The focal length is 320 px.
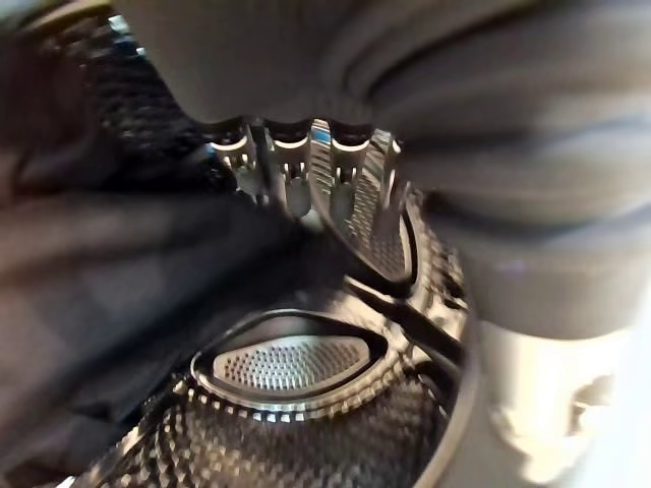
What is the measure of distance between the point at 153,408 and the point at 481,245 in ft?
0.654

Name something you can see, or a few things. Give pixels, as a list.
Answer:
- perforated metal drum (294, 369)

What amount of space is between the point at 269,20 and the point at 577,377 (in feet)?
0.379

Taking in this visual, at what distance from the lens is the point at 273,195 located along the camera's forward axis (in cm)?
16.5

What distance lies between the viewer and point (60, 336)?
0.549ft

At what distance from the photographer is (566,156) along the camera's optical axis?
5.6cm

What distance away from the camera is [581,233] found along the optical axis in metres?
0.065

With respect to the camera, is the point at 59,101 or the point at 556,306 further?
the point at 59,101

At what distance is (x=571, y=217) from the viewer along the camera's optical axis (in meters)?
0.064

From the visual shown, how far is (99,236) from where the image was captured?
0.179 m

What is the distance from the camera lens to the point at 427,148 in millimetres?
72

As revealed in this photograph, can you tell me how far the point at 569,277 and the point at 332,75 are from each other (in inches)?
2.72

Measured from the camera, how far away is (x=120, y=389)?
0.183 m

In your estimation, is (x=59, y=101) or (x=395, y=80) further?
(x=59, y=101)

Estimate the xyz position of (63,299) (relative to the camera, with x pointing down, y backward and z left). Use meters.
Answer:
(0.020, -0.170, 0.144)

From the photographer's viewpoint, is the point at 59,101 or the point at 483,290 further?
the point at 59,101

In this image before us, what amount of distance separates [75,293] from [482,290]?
20.2cm

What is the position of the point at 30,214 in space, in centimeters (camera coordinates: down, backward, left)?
(-2.5, -16.2, 15.4)
